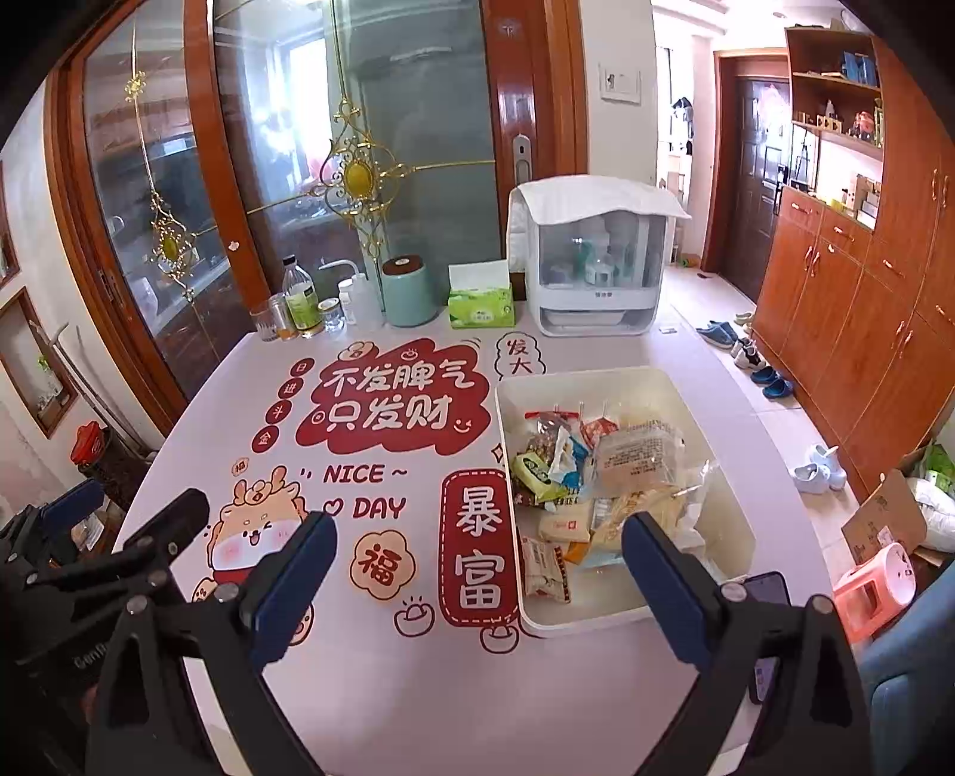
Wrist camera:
the green canister_width: 109 mm
farther one between the phone and the tissue box: the tissue box
the white bin-the white covered appliance closer to camera: the white bin
d(the white bin seen at column 729, row 532, the green canister seen at column 404, row 292): 690 mm
